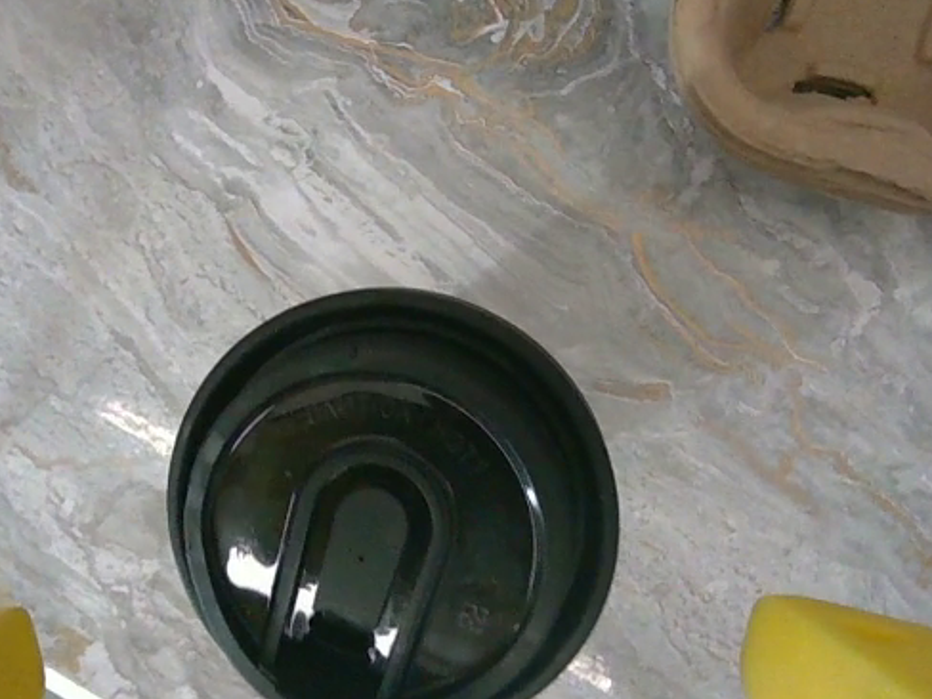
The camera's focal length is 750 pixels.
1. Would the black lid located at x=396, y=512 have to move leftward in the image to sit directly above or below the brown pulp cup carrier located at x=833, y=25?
no
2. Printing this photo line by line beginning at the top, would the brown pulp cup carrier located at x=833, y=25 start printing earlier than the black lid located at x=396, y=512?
yes
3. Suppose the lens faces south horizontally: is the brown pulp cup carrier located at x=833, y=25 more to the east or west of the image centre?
west
